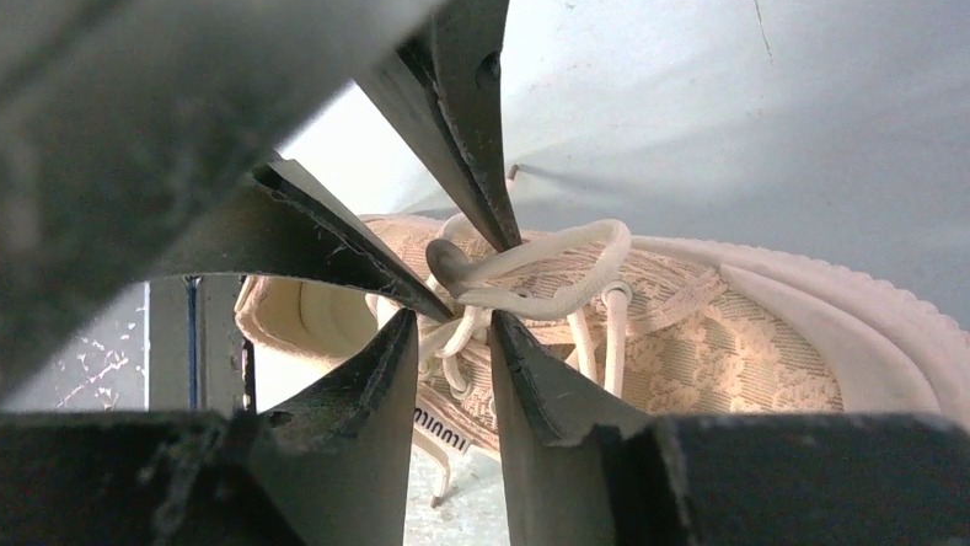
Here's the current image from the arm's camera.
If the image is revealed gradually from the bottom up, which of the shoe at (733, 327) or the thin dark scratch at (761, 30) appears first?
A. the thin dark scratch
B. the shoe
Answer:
B
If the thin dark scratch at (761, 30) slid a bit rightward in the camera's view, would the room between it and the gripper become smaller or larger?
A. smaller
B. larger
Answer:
B
